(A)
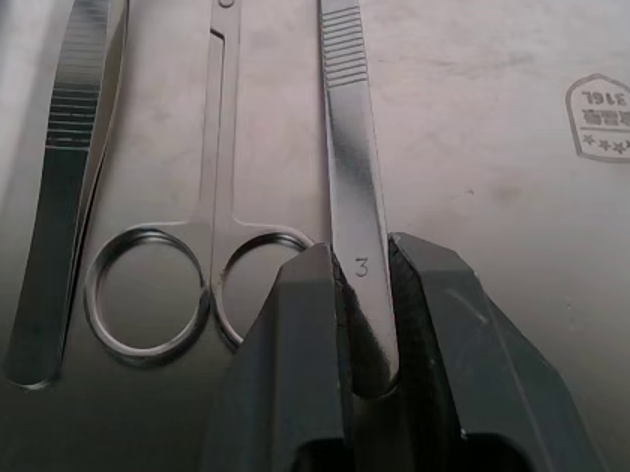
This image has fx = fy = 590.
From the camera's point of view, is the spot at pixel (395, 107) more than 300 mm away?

no

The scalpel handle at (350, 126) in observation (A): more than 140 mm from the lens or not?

no

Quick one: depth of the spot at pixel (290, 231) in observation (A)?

roughly 106 mm

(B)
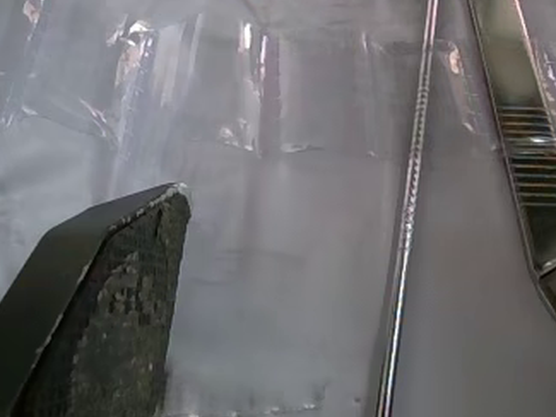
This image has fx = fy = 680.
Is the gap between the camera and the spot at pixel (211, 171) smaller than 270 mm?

yes

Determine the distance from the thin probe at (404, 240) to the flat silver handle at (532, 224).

roughly 20 mm

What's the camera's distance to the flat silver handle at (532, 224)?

roughly 99 mm

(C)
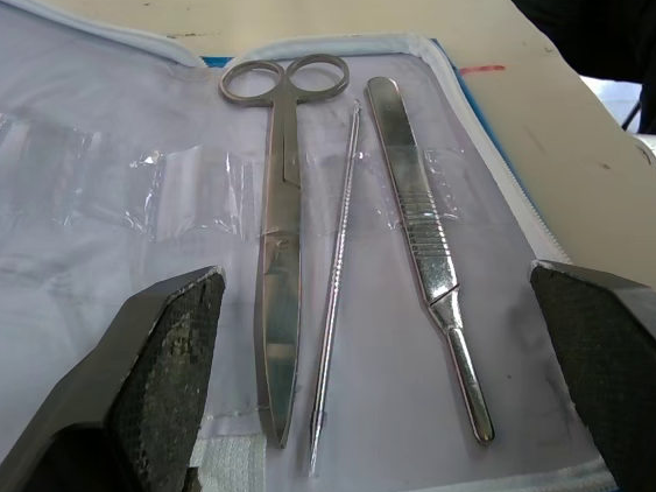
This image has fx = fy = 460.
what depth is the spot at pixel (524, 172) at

roughly 123 mm

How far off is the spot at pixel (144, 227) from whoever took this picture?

roughly 113 mm

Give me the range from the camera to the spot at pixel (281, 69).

roughly 156 mm

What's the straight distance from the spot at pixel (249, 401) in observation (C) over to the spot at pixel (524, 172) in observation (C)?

roughly 91 mm

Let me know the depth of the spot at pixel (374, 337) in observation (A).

roughly 89 mm

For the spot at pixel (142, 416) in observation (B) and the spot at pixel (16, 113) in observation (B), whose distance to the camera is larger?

the spot at pixel (16, 113) in observation (B)

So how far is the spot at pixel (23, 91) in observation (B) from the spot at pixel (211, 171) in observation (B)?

roughly 35 mm

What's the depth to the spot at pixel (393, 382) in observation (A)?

roughly 87 mm

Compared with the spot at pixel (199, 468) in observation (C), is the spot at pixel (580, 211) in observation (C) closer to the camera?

no

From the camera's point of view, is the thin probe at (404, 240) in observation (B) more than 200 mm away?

no

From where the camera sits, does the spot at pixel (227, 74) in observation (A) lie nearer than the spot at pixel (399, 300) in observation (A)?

no

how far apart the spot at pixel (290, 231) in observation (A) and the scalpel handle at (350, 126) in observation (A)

roughly 24 mm

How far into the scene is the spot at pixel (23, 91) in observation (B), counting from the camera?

roughly 115 mm

